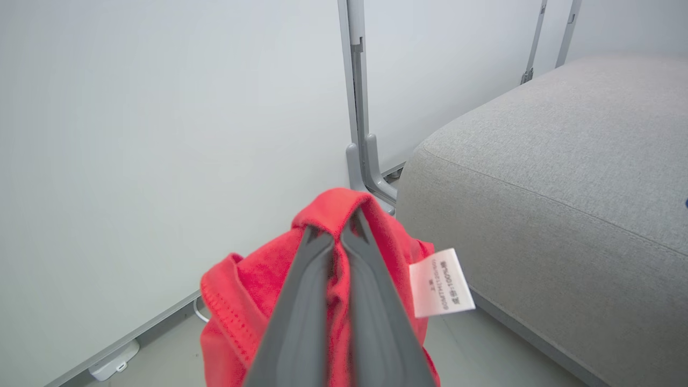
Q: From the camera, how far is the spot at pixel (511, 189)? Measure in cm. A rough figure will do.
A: About 38 centimeters from the camera.
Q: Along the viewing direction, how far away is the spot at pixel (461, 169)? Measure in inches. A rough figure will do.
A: Around 17 inches.
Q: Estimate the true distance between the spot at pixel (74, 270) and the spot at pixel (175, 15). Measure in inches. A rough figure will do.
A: approx 18 inches
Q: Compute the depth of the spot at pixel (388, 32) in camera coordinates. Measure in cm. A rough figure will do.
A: Roughly 69 centimeters.
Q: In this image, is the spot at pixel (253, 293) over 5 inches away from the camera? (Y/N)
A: N
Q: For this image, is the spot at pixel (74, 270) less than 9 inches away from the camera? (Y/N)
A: N
